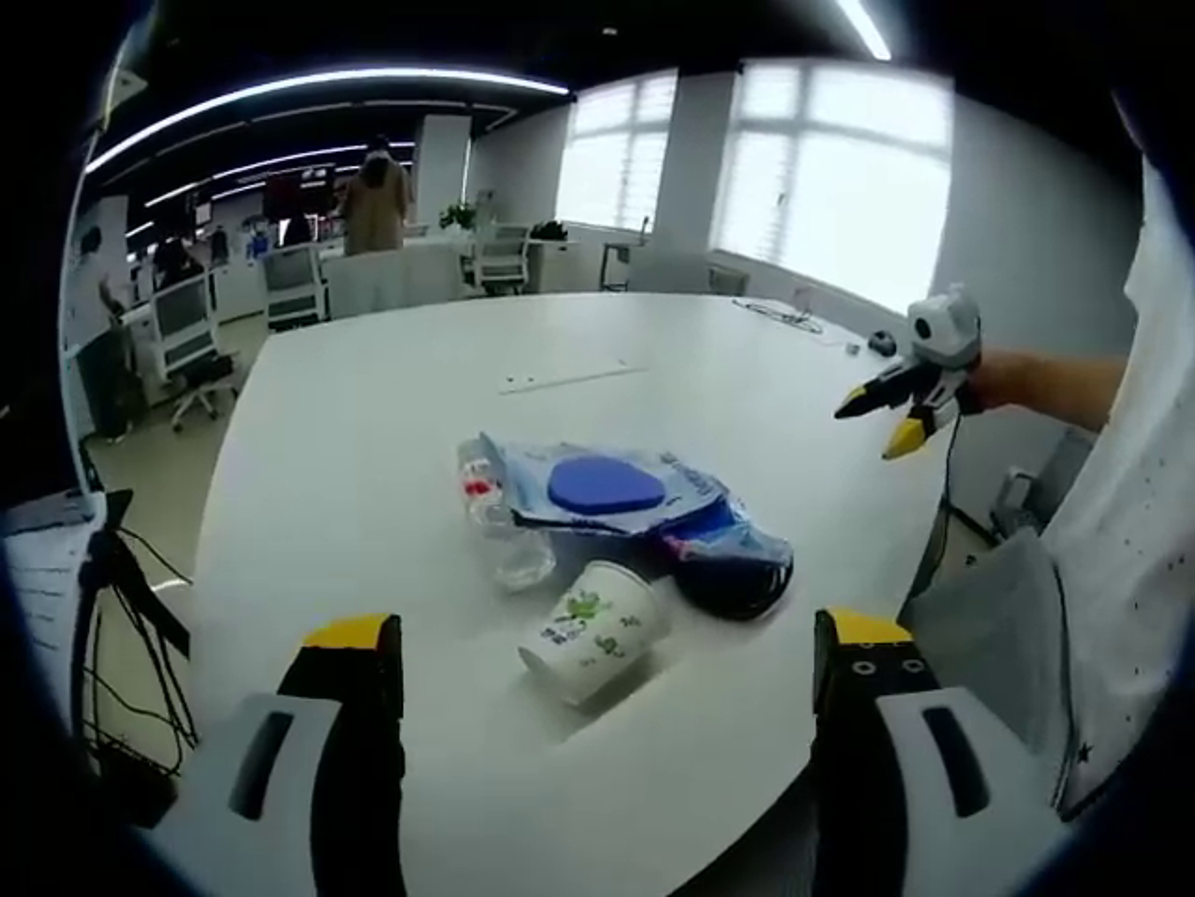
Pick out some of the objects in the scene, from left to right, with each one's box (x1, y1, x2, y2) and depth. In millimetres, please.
green potted plant: [439, 202, 476, 232], 2964 mm
clear plastic bottle: [457, 441, 556, 592], 289 mm
white office chair: [465, 224, 530, 295], 3066 mm
blue plastic package: [478, 434, 792, 564], 346 mm
white paper cup: [519, 561, 667, 705], 220 mm
blue oval object: [547, 454, 665, 516], 332 mm
black computer mouse: [672, 559, 794, 622], 302 mm

